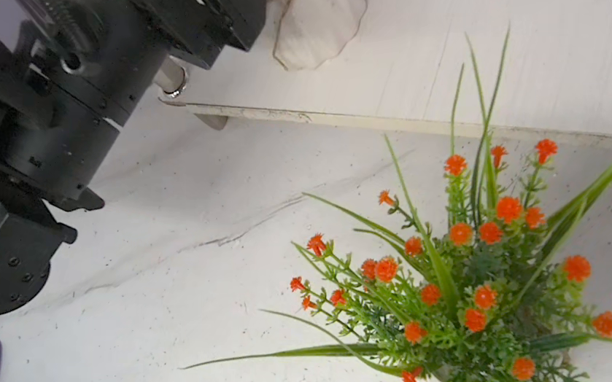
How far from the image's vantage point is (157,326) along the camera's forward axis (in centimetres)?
47.0

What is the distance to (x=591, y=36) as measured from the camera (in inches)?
12.38

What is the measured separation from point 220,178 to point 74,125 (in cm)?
22.6

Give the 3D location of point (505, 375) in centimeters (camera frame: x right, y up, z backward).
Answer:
(8.0, -6.9, -18.5)

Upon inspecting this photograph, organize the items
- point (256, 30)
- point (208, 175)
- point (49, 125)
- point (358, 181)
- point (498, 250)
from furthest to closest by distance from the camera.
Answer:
point (208, 175)
point (358, 181)
point (256, 30)
point (49, 125)
point (498, 250)

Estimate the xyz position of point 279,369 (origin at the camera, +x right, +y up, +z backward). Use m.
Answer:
(-0.022, -0.140, -0.391)

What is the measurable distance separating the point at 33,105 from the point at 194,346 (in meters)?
0.25

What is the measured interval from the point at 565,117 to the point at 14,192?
12.73 inches

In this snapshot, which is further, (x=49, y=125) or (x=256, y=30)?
(x=256, y=30)

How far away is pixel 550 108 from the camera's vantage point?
308mm

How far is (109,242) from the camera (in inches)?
21.62

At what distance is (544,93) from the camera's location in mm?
313

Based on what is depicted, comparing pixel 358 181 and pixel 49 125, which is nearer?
pixel 49 125

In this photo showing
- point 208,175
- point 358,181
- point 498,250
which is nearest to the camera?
point 498,250

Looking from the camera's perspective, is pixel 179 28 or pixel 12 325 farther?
pixel 12 325

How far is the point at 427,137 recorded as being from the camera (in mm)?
416

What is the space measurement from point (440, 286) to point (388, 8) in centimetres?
26.2

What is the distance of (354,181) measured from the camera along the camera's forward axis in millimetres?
431

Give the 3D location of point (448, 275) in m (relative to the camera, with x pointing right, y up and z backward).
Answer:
(0.057, -0.032, -0.193)

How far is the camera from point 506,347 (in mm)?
183

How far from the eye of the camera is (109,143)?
305mm

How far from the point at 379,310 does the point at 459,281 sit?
0.113ft

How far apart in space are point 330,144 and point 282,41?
0.10 meters
